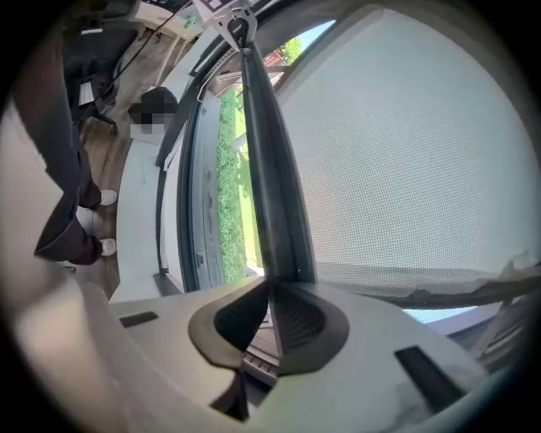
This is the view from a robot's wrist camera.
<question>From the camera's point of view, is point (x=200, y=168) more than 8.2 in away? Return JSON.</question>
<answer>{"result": true}</answer>
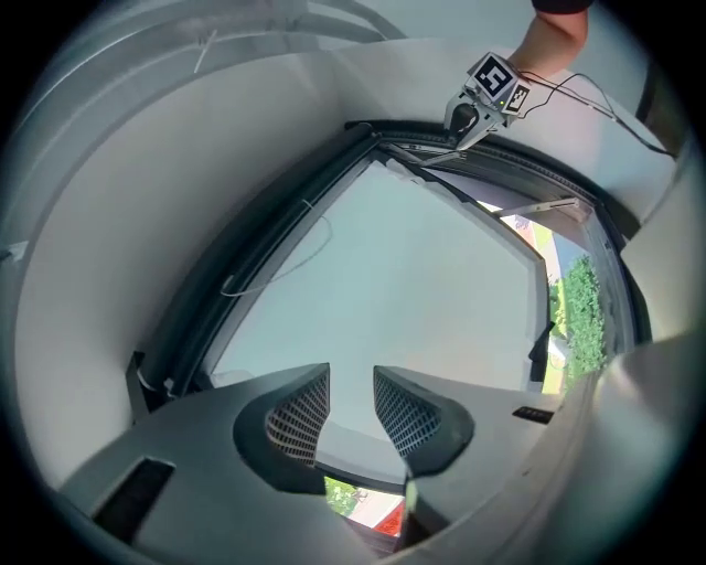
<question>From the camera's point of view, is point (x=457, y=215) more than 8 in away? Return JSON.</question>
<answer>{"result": true}</answer>
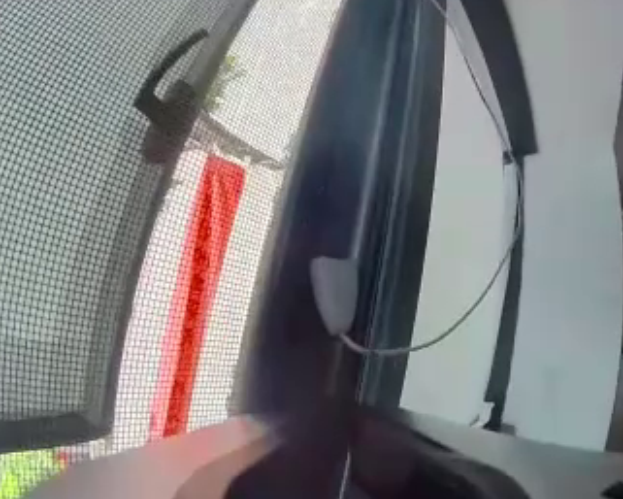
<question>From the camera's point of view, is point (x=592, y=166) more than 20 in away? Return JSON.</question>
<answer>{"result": true}</answer>
